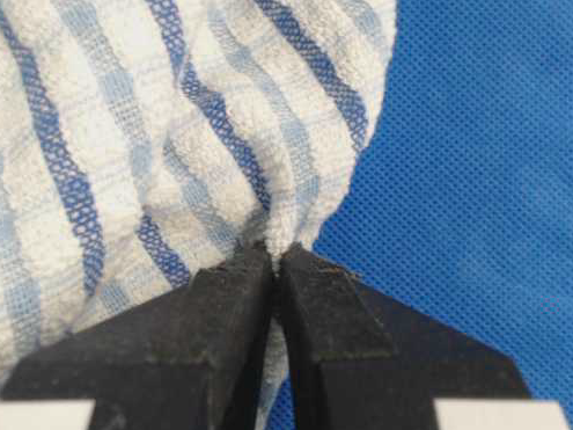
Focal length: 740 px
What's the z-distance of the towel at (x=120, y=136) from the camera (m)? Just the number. 0.138
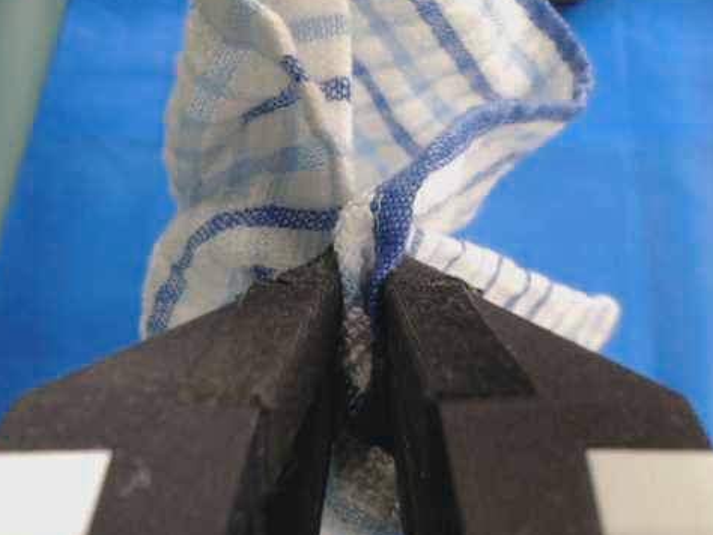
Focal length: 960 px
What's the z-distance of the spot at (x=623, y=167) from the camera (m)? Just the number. 0.634
